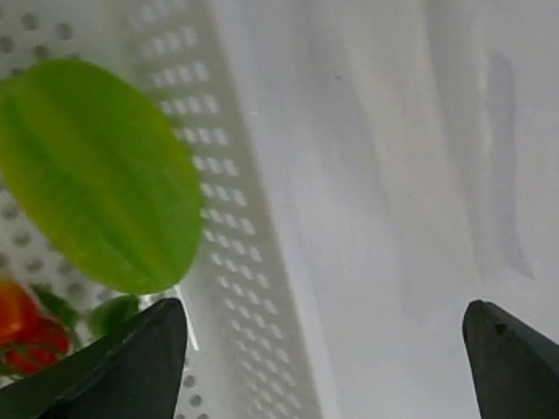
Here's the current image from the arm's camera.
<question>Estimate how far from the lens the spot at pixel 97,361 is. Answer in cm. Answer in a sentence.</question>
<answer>In this image, the depth of the spot at pixel 97,361 is roughly 10.4 centimetres.</answer>
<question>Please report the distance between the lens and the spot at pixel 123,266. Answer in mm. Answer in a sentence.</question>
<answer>Along the camera's viewing axis, the spot at pixel 123,266 is 237 millimetres out.</answer>
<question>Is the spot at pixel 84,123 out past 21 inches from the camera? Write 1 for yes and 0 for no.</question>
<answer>0</answer>
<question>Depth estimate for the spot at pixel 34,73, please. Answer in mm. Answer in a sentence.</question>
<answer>The z-distance from the camera to the spot at pixel 34,73 is 217 millimetres.</answer>
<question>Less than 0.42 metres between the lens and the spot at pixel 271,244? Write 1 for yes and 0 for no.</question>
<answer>1</answer>
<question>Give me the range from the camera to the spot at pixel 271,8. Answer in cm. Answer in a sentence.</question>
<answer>The distance from the camera to the spot at pixel 271,8 is 28.6 centimetres.</answer>
